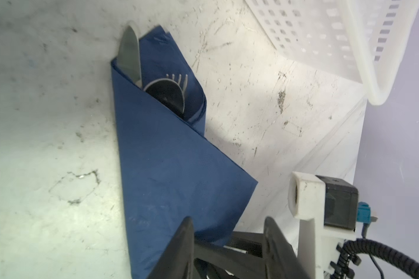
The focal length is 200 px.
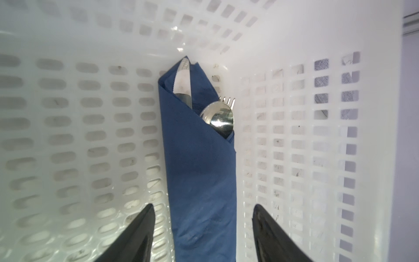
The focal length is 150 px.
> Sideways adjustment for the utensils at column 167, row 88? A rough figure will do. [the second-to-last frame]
left 4 cm
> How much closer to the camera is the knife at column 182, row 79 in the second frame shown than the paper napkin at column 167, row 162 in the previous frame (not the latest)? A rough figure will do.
4 cm
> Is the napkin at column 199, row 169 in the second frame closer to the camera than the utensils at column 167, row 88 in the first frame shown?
yes
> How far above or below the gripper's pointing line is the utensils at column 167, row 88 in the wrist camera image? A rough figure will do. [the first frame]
up 4 cm
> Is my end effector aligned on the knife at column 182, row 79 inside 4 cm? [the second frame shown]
no
